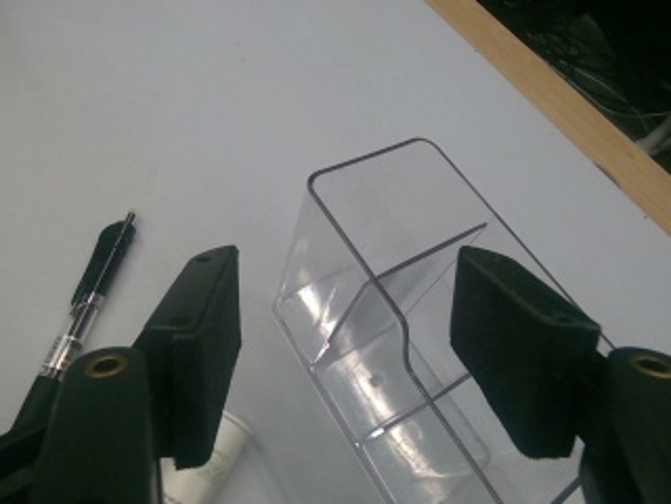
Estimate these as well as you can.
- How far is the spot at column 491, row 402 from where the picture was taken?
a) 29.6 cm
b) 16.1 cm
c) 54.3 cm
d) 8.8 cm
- d
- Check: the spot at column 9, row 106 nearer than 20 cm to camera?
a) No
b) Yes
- a
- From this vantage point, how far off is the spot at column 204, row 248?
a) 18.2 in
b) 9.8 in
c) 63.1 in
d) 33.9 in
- b
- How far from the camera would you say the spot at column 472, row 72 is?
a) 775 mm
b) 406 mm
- b
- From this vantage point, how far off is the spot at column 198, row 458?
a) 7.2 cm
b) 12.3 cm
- a
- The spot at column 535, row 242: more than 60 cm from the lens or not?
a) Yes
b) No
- b
